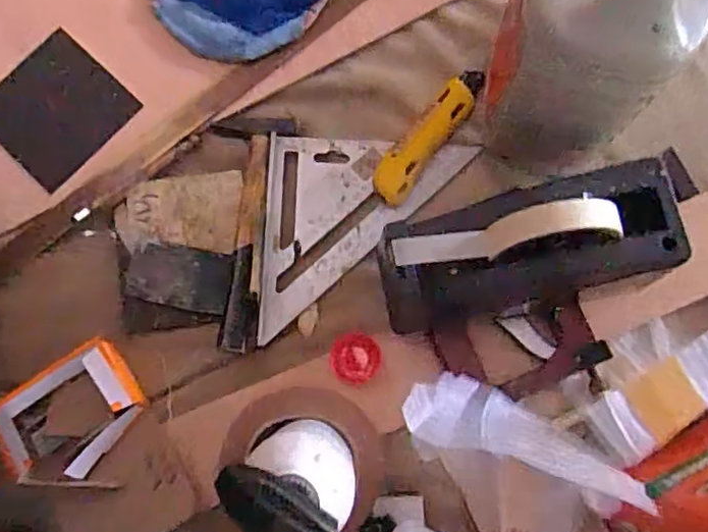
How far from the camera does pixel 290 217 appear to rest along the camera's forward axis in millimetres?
540

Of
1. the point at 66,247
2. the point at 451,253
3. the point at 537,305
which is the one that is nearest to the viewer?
the point at 451,253

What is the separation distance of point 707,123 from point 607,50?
0.27m

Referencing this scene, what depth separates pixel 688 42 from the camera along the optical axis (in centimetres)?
36.2

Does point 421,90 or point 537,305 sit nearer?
point 537,305

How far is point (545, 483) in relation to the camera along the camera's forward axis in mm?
503

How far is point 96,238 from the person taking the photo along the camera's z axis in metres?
0.54

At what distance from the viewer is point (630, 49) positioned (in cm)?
35.5

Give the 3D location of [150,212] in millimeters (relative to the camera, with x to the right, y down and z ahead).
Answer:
(-173, -45, 543)

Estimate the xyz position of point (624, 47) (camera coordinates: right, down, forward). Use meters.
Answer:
(0.150, -0.121, 0.354)

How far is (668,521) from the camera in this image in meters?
0.39

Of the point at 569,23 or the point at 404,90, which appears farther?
the point at 404,90

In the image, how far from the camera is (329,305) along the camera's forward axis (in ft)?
1.74

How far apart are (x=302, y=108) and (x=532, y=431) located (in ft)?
1.08

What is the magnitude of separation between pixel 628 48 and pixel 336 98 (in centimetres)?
27.3

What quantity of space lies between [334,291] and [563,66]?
0.815 feet

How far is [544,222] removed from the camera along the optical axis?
0.41 meters

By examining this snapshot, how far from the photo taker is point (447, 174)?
0.56m

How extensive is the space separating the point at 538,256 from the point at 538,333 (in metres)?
0.09

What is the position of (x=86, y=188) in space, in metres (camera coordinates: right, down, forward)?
(-0.230, -0.067, 0.550)

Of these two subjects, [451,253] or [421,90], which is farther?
[421,90]

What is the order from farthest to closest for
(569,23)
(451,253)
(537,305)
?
(537,305)
(451,253)
(569,23)

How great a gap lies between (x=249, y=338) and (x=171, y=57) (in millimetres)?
263
